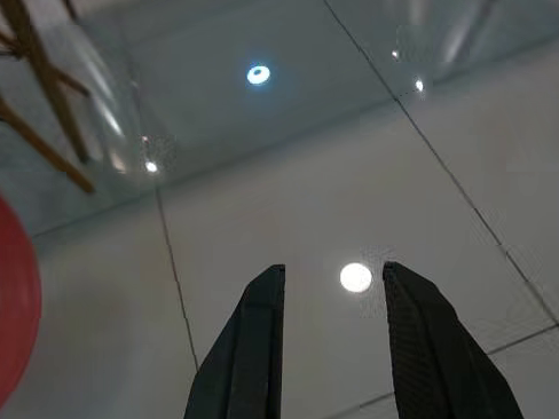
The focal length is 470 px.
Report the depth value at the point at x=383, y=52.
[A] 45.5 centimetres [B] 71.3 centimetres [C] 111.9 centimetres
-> C
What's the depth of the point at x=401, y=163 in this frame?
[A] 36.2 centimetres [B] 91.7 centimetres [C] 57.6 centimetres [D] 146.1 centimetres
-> B
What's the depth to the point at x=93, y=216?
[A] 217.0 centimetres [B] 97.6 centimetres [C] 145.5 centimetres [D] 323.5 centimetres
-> B
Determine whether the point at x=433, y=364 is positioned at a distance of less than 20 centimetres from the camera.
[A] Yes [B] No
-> A
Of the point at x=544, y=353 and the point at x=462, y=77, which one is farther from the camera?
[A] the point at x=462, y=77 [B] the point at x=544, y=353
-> A
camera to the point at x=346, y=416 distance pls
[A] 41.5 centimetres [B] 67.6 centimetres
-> B
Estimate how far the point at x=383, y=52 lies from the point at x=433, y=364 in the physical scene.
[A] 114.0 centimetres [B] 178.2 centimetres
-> A
